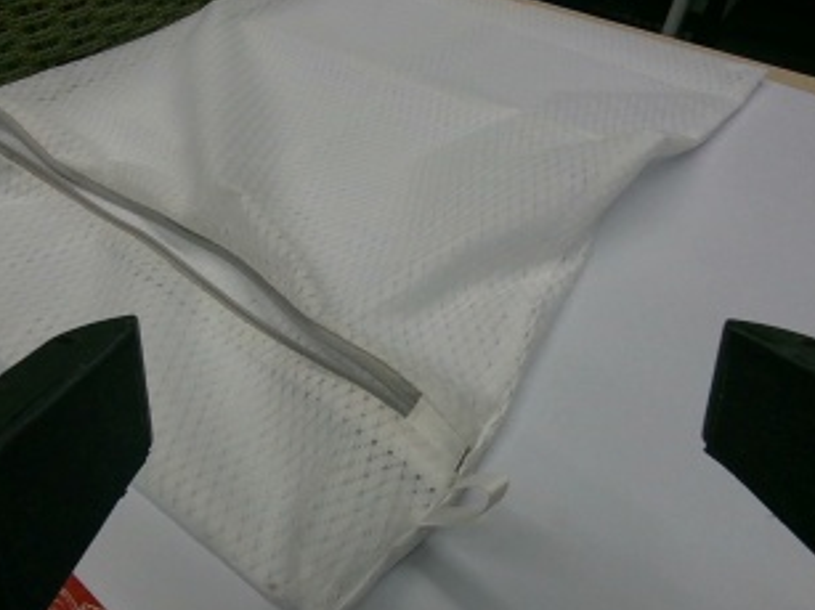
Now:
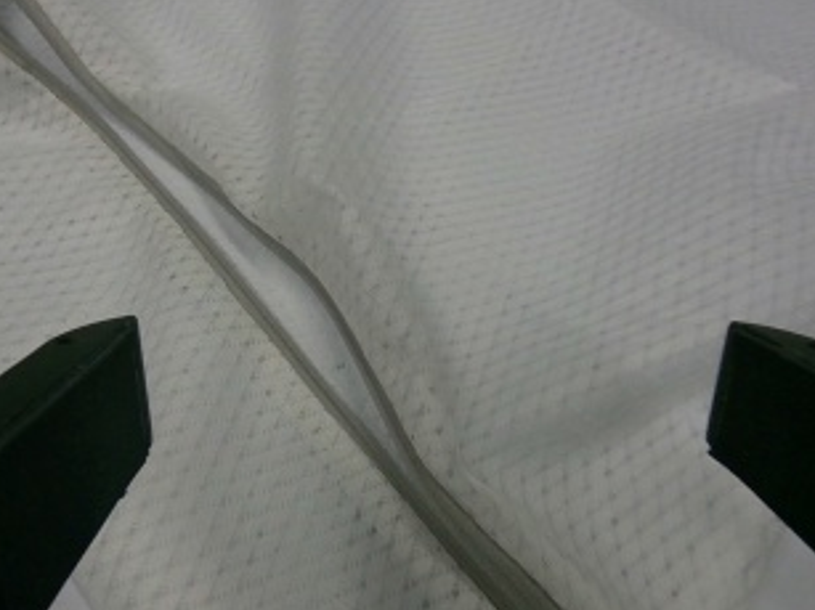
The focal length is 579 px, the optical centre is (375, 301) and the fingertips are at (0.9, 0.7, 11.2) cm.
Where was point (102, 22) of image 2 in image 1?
[60, 126]
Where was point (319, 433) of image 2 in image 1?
[243, 335]
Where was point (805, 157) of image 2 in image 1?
[529, 144]
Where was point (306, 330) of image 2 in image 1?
[228, 284]
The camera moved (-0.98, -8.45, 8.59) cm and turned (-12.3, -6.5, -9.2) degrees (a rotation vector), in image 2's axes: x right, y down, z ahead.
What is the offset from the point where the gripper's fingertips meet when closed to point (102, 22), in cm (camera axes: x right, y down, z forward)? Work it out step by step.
In image 1: (60, 126)
Lens distortion: small
Corrected for the turn = (60, 126) rotated by (12.3, 6.5, 9.2) degrees = (157, -55)
Shift in y = -55 - 22 = -77 px
Pixels from centre = -55 - 301 = -356 px
Depth = (focal length · move down - pixels from centre · move ahead) / shift = (579 · (-8.45) - (-356) · 8.59) / (-77) = (-4892.55 - (-3058.04)) / (-77) = -1834.51 / (-77) = 23.8 cm
Right of the camera ≈ -11.4 cm
Down from the camera ≈ -11.6 cm
Offset = (right, down, depth) - fingertips = (-11.4, -11.6, 23.8) - (0.9, 0.7, 11.2) = (-12.3, -12.3, 12.6) cm
Between the fingers? no
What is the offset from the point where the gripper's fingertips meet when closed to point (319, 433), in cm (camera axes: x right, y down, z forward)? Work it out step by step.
In image 1: (243, 335)
Lens distortion: small
Corrected for the turn = (243, 335) rotated by (12.3, 6.5, 9.2) degrees = (316, 195)
Shift in y = 195 - 433 = -238 px
Pixels from centre = 195 - 301 = -106 px
Depth = (focal length · move down - pixels from centre · move ahead) / shift = (579 · (-8.45) - (-106) · 8.59) / (-238) = (-4892.55 - (-910.54)) / (-238) = -3982.01 / (-238) = 16.7 cm
Right of the camera = (x - centre x) · depth / focal length = (319 - 375) · 16.7 / 579 = -1.6 cm
Down from the camera = (y - centre y) · depth / focal length = (433 - 301) · 16.7 / 579 = 3.8 cm
Offset = (right, down, depth) - fingertips = (-1.6, 3.8, 16.7) - (0.9, 0.7, 11.2) = (-2.5, 3.1, 5.5) cm
Between the fingers? no
